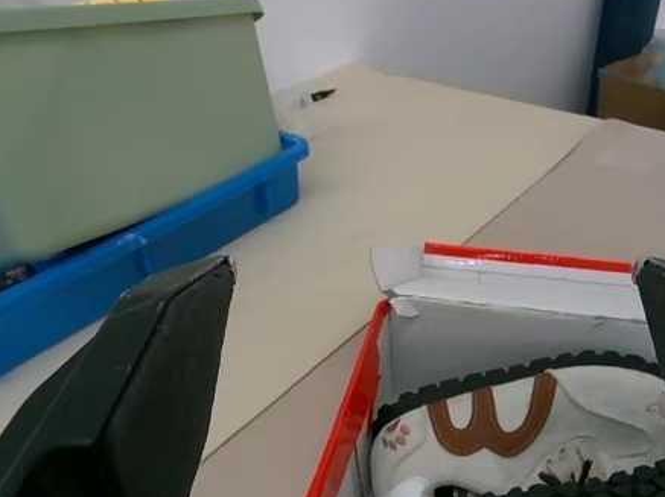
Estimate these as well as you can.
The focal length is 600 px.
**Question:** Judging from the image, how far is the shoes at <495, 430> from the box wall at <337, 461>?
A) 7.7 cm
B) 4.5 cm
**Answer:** A)

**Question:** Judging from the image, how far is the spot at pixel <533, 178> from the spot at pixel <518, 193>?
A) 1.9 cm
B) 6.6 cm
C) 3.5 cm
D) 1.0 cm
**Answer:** C)

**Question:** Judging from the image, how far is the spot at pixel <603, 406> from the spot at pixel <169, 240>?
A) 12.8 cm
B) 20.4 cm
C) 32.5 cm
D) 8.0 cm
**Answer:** C)

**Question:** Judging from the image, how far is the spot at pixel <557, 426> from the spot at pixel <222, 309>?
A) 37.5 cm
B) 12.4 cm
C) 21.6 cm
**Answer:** C)

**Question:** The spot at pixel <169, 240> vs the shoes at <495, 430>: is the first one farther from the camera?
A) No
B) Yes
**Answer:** B)

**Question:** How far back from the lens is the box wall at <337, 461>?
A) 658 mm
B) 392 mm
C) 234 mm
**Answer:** C)

